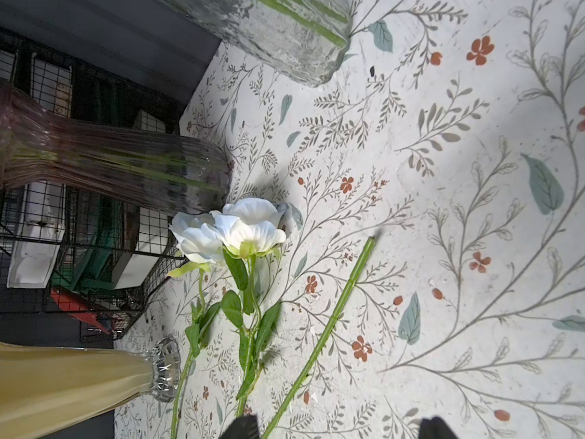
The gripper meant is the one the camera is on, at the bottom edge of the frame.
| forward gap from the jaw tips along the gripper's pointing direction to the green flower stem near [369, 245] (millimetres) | 158 |
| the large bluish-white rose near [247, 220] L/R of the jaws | left |
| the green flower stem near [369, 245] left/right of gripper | right |
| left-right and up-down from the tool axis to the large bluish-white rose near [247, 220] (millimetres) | 91 to the left, 28 down |
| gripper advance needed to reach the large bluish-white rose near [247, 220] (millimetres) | 223 |
